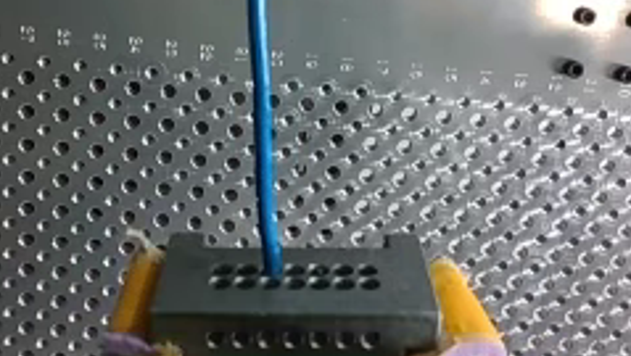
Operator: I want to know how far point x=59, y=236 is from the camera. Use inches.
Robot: That's 18.7 inches.
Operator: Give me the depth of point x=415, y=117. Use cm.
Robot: Looks like 46.1 centimeters.
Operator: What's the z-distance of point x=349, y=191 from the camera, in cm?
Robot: Roughly 47.7 centimeters from the viewpoint.
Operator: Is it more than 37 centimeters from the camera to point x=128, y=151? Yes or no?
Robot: yes
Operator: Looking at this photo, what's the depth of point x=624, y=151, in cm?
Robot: Estimated at 47.4 centimeters.
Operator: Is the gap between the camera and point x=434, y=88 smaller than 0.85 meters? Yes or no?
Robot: yes
